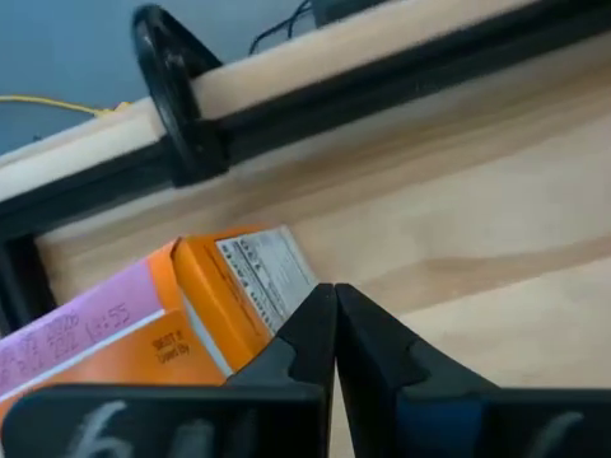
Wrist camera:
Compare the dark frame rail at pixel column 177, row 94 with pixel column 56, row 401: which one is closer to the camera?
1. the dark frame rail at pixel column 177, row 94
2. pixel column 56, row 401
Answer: 2.
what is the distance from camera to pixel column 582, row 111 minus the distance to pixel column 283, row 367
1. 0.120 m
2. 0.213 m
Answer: 1.
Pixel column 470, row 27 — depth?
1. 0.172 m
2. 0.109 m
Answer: 1.
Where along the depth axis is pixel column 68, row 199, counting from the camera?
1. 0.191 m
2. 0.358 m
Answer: 1.
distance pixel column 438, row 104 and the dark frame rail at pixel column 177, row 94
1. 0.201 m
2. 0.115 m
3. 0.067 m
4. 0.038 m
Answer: 2.
